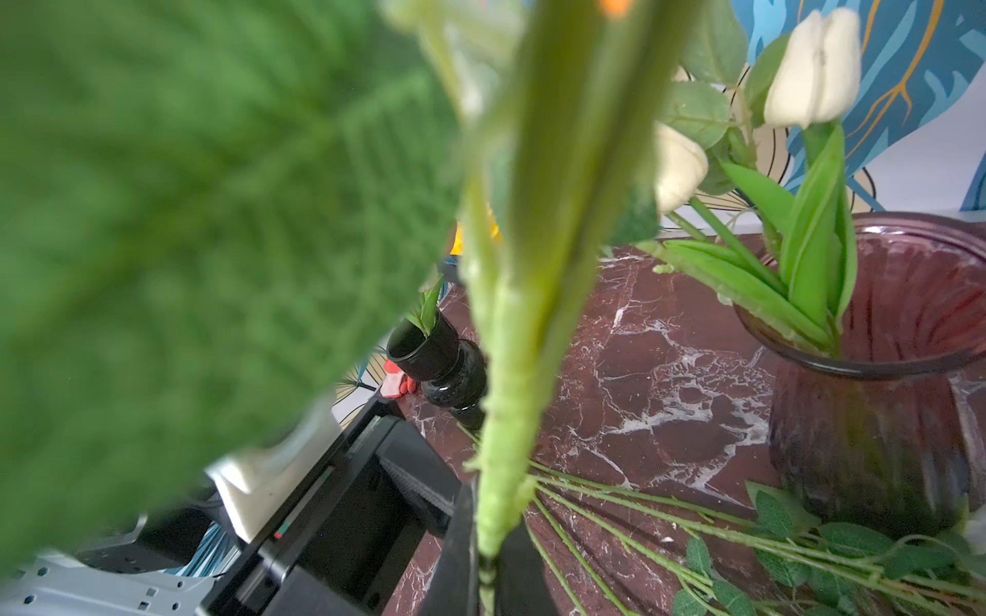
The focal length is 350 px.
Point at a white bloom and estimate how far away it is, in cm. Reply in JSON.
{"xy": [813, 93], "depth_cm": 15.6}
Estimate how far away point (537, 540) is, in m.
0.39
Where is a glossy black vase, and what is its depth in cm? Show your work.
Position in the image: (439, 360)
Endpoints: (422, 393), (473, 342)
Span in the image = sqrt((473 - 422)^2 + (393 - 342)^2) = 72 px
Real span: about 9.9 cm
Distance from the camera = focal length * real span / span in the image = 350 * 9.9 / 72 = 48.1 cm
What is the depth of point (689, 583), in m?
0.29
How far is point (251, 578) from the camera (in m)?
0.13
